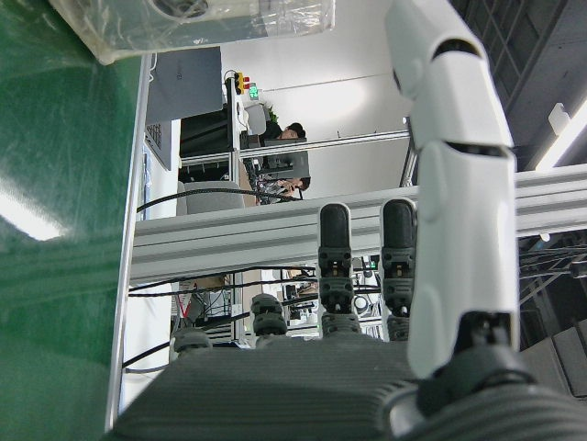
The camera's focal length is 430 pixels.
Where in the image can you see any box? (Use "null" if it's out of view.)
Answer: <193, 24>
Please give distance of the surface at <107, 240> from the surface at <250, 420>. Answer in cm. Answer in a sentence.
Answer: It comes to 20.4 centimetres.
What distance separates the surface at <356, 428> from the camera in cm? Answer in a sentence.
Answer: I'd say 7.7 centimetres.
